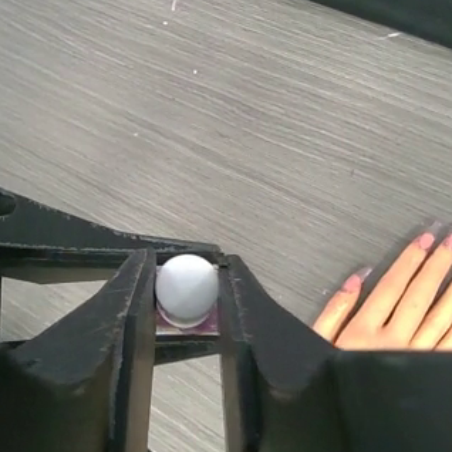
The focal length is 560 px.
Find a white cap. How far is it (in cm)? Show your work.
Position in the image: (188, 277)
Endpoints: (186, 255), (186, 327)
Size in pixels = 327 - 255 = 72 px
Real size: about 1.7 cm
Depth = focal length * real size / size in pixels = 560 * 1.7 / 72 = 13.2 cm
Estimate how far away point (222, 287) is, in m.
0.13
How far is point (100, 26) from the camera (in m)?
0.50
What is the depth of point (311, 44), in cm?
44.1
